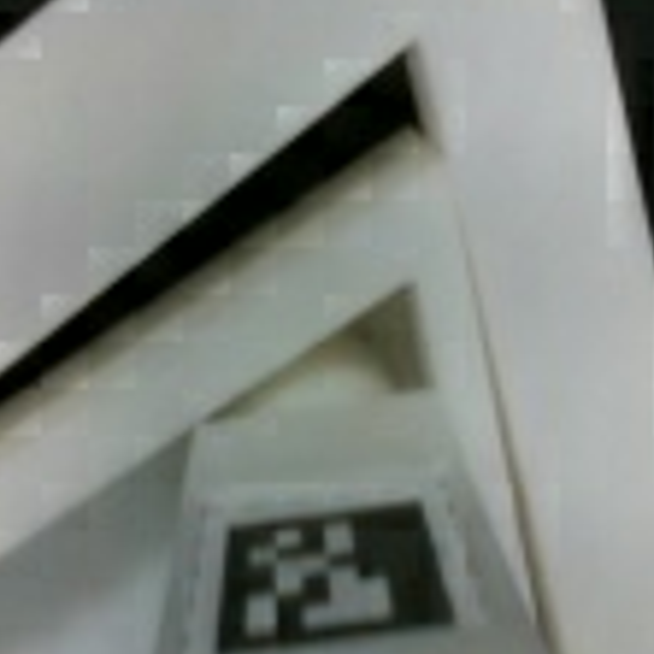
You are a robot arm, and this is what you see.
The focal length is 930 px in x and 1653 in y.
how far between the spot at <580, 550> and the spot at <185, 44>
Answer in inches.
About 2.4 inches, straight-line.
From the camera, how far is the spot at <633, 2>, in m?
Depth: 0.142 meters.
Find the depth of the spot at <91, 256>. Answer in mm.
The depth is 115 millimeters.
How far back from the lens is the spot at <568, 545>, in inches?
Its depth is about 4.8 inches.
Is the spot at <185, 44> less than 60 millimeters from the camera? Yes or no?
no
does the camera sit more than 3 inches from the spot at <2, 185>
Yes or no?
yes
